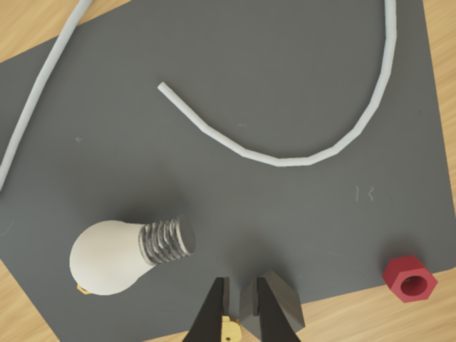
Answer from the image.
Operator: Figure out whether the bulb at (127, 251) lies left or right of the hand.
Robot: Left.
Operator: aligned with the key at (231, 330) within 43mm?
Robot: No.
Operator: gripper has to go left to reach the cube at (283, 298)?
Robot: No.
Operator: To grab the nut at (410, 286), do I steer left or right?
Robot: I'd say right.
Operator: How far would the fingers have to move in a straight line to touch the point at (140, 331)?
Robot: About 157mm from the point at (140, 331).
